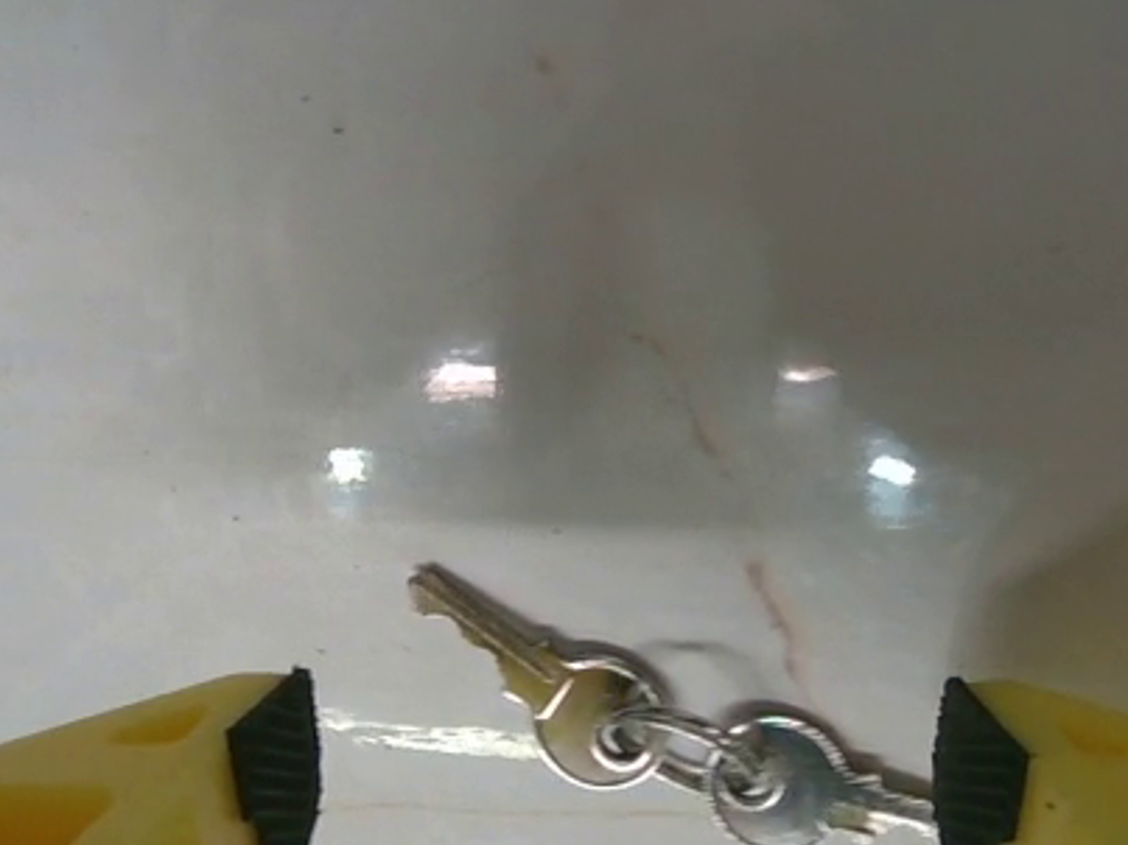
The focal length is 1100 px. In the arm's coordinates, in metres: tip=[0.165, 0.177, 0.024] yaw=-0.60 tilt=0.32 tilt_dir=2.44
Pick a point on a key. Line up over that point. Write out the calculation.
Key: at (513, 650)
Where the gripper would land: (676, 622)
Gap right in the image: about -0.017 m
Gap up in the image: about -0.008 m
Image right, in the arm's axes = (cos(yaw), sin(yaw)) = (cos(-0.60), sin(-0.60)) = (0.825, -0.565)
Image up, in the arm's axes = (-sin(yaw), cos(yaw)) = (0.565, 0.825)
Move = gap right * image right + gap up * image up = -0.017 * (0.825, -0.565) + (-0.008) * (0.565, 0.825) = (-0.019, 0.003) m
Target = tip + move = (0.165, 0.177) + (-0.019, 0.003) = (0.146, 0.180) m
Length of the move = sqrt((-0.019)^2 + 0.003^2) = 0.019 m
Lined up before moving (within 0.02 m)? 0.019 < 0.02, so yes
